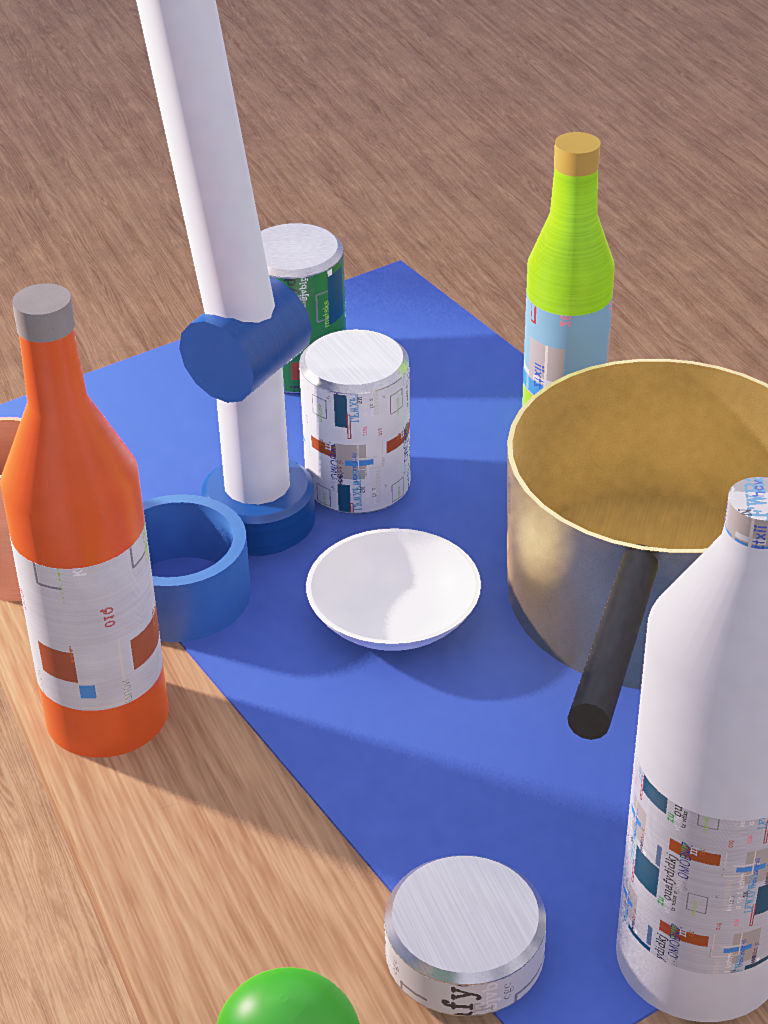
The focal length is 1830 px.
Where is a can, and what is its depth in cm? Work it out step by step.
Location: (356, 420)
Opposite edges: (353, 330), (358, 513)
Span in the image = √((358 - 353)² + (513 - 330)²) = 183 px
Physical span ≈ 12.6 cm
Distance = focal length · physical span / span in the image = 1830 · 12.6 / 183 = 126.0 cm
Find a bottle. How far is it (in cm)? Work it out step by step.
Location: (569, 273)
Opposite edges: (527, 268), (613, 272)
Span in the image = √((613 - 527)² + (272 - 268)²) = 86 px
Physical span ≈ 5.9 cm
Distance = focal length · physical span / span in the image = 1830 · 5.9 / 86 = 125.5 cm
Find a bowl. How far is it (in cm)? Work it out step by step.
Location: (393, 588)
Opposite edges: (307, 590), (479, 590)
Span in the image = 479 - 307 = 172 px
Physical span ≈ 11.0 cm
Distance = focal length · physical span / span in the image = 1830 · 11.0 / 172 = 117.0 cm
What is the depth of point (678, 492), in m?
1.276
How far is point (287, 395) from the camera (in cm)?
139.1
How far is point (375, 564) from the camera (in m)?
1.217
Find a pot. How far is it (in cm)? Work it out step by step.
Location: (623, 485)
Opposite edges: (528, 634), (693, 361)
Span in the image = √((693 - 528)² + (634 - 361)²) = 319 px
Physical span ≈ 21.4 cm
Distance = focal length · physical span / span in the image = 1830 · 21.4 / 319 = 122.8 cm
